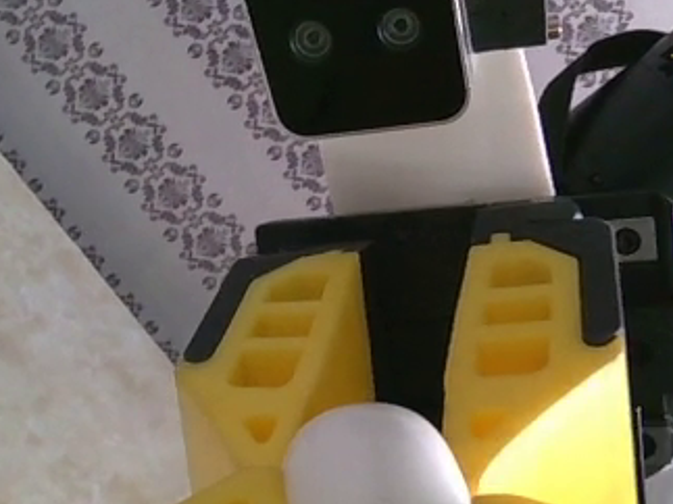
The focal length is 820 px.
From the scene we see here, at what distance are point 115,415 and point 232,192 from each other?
0.245 meters

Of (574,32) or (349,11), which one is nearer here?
(349,11)

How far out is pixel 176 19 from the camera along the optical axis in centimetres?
76.3

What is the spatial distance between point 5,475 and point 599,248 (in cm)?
47.3

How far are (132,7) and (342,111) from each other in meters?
0.657

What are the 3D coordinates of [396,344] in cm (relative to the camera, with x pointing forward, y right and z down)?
(18.0, 1.3, 2.0)

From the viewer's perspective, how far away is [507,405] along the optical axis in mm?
108

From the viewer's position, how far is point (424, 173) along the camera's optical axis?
0.189 m

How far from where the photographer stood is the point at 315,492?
7.6 centimetres

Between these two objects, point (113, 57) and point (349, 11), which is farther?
point (113, 57)

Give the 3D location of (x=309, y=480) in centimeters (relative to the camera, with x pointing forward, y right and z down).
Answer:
(7.8, -0.2, 2.1)

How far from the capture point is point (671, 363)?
0.168 m

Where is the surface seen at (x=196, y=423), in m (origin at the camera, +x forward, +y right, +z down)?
(0.125, -0.021, 0.026)

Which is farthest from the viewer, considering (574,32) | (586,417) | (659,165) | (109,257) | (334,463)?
(109,257)

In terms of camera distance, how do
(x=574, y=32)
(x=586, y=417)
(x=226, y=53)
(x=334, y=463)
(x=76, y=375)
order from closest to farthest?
(x=334, y=463) → (x=586, y=417) → (x=76, y=375) → (x=574, y=32) → (x=226, y=53)

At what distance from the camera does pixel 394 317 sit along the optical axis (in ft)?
0.586

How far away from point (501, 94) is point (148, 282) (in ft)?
2.242

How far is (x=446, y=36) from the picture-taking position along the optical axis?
0.520 ft

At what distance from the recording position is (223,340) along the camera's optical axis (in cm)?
14.0

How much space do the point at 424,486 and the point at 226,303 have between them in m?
0.083

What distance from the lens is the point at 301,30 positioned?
16.3cm

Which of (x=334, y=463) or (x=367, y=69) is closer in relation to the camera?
(x=334, y=463)

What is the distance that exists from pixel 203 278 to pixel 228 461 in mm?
711
